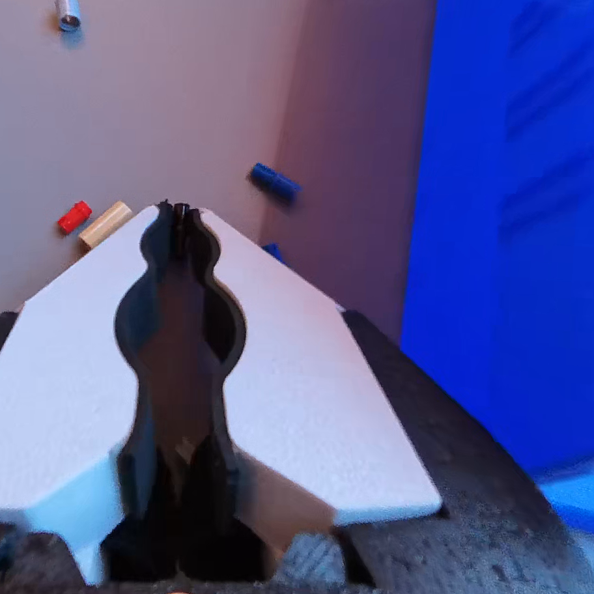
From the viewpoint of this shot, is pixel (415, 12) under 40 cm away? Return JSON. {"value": true}
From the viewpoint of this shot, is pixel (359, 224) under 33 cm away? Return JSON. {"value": true}
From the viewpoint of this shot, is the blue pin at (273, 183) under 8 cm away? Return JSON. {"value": false}
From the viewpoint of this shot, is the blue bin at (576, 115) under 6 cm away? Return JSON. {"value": false}
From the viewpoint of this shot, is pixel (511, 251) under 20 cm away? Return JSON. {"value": true}
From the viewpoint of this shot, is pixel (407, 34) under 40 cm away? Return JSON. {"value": true}
